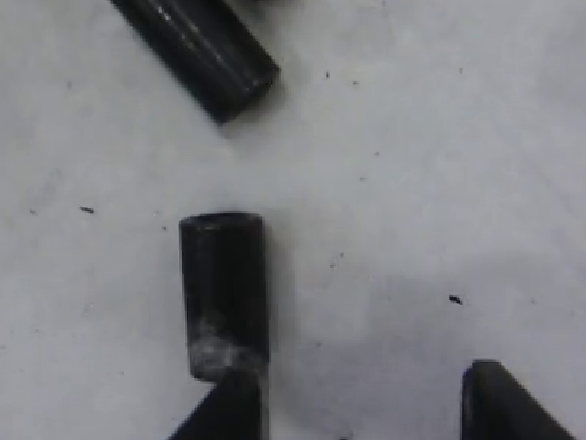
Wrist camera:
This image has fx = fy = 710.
the spot at pixel [576, 311] distance from viewpoint: 6.6 in
estimated depth of the spot at pixel [460, 304]: 6.7 in
depth of the spot at pixel [427, 369]: 6.8 in
